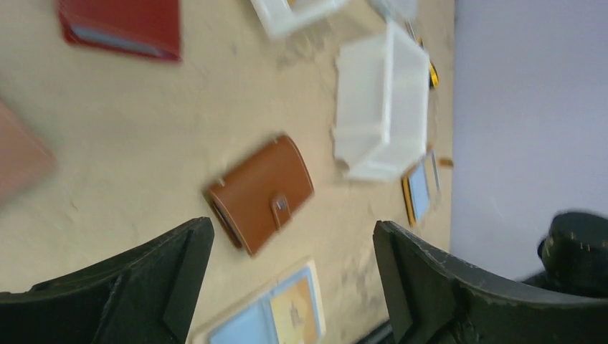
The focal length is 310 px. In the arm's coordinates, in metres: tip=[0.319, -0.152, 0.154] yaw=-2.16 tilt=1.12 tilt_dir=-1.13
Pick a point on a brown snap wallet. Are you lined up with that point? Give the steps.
Brown snap wallet: at (256, 196)
Going straight down, the gripper lands at: (166, 209)
Offset right in the picture ≈ 0.073 m
Offset up in the picture ≈ 0.010 m
Picture right, in the arm's axes = (cos(yaw), sin(yaw)) = (cos(-2.16), sin(-2.16)) = (-0.556, -0.831)
Picture up, in the arm's axes = (-sin(yaw), cos(yaw)) = (0.831, -0.556)
Move = offset right * picture right + offset up * picture up = 0.073 * (-0.556, -0.831) + 0.010 * (0.831, -0.556) = (-0.032, -0.066) m
New position = tip + move = (0.319, -0.152) + (-0.032, -0.066) = (0.287, -0.218) m
Distance to move = sqrt((-0.032)^2 + (-0.066)^2) = 0.073 m
Lined up (within 0.02 m)? 0.073 >= 0.02, so no
